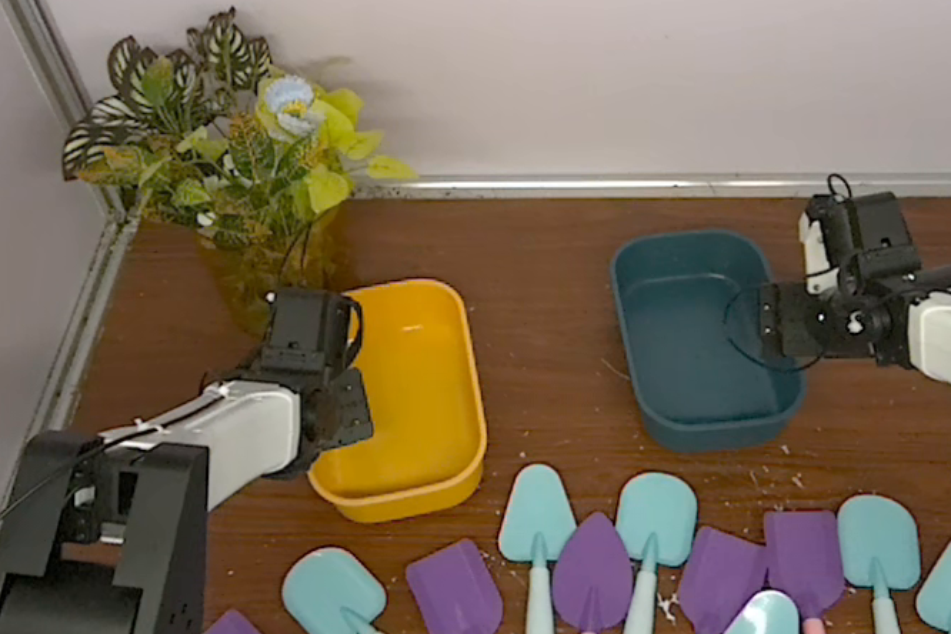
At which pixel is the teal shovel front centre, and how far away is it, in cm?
(761, 627), 88.3 cm
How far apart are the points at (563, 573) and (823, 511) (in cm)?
24.3
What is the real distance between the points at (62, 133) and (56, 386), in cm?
31.1
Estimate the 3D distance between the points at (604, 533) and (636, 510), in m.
0.036
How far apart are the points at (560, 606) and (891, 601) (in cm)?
28.7
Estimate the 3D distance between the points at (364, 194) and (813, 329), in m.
0.598
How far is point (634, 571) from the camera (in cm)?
91.7
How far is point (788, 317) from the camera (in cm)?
91.7
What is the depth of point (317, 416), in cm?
75.9
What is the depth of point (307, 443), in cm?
75.7
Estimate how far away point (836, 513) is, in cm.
94.3
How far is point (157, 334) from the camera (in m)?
1.111
